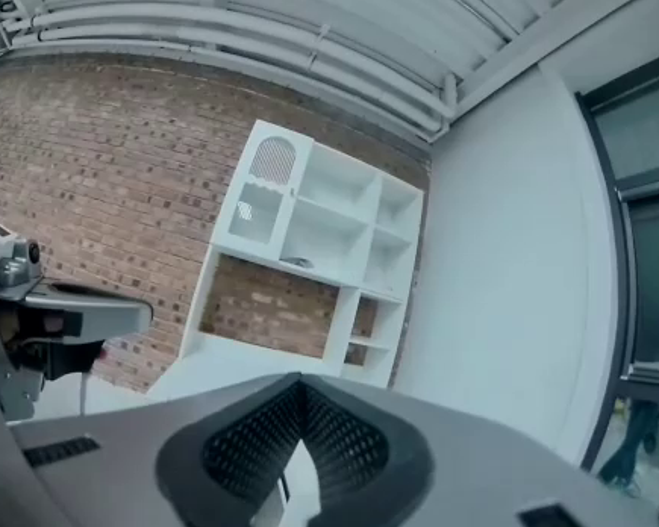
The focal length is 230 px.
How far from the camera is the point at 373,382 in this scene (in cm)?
116.0

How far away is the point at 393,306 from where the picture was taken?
1.227 m

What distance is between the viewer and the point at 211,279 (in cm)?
109.0

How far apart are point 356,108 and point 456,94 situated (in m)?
0.733

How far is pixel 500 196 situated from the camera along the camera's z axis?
1099 mm

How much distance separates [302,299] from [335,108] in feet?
4.495

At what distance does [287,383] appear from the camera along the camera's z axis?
95 millimetres

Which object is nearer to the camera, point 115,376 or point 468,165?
point 115,376

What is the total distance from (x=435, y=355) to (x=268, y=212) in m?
1.194

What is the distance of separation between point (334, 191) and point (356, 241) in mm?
352

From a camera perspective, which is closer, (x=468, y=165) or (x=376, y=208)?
(x=376, y=208)

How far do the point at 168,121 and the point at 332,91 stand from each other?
1.082 metres

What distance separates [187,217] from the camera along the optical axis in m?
1.113

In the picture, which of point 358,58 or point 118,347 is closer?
point 118,347

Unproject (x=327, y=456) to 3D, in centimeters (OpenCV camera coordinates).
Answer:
(0.1, 8.2, 8.0)

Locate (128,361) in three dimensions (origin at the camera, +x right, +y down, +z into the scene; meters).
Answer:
(-1.099, 0.542, 0.931)

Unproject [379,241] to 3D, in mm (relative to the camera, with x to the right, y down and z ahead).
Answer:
(292, -128, 1326)

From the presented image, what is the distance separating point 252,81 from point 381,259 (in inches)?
59.64

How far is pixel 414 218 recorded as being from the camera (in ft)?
4.191

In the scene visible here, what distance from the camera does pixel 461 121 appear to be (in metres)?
1.487

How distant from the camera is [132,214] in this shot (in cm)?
100.5
